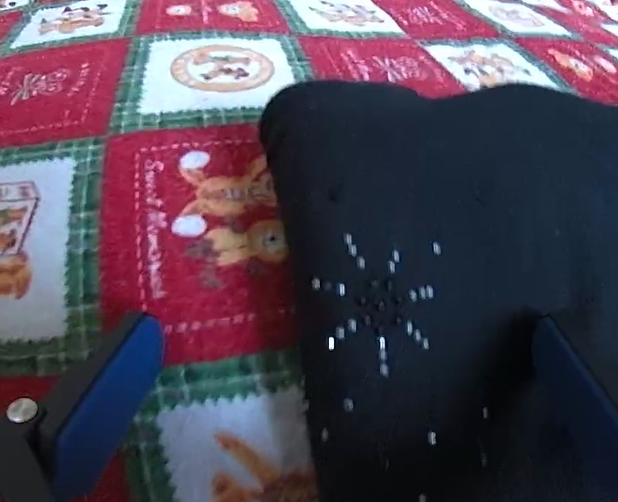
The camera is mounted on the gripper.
Q: Along the viewing direction, how far away is the spot at pixel (333, 61)?
A: 22.9cm
Q: Is the spot at pixel (610, 38) at a shallower depth than the spot at pixel (531, 321)? Return a boolean.
A: false
Q: Measured from the camera, is the spot at pixel (51, 95) farther than the spot at pixel (234, 413)? Return a boolean.
A: true
Q: I'd like to know the distance between the spot at pixel (333, 61) and the spot at pixel (574, 405).
A: 20.9cm
Q: Relative to the camera, is the spot at pixel (584, 309) farther off than the spot at pixel (574, 405)? Return a boolean.
A: true
